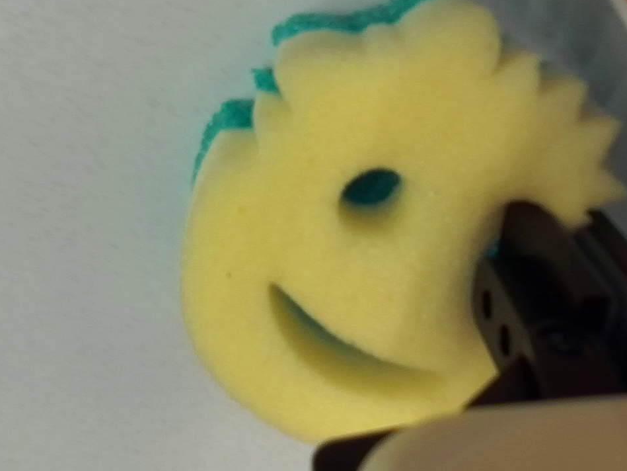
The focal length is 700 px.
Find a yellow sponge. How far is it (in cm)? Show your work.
Position in the image: (377, 282)
Opposite edges: (240, 404), (501, 39)
Size in the image = sqrt((501 - 240)^2 + (404 - 39)^2) = 449 px
Actual size ≈ 9.6 cm
Distance = focal length * actual size / size in the image = 700 * 9.6 / 449 = 15.0 cm
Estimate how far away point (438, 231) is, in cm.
14.7
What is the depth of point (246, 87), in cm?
16.6
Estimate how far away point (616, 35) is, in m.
0.15
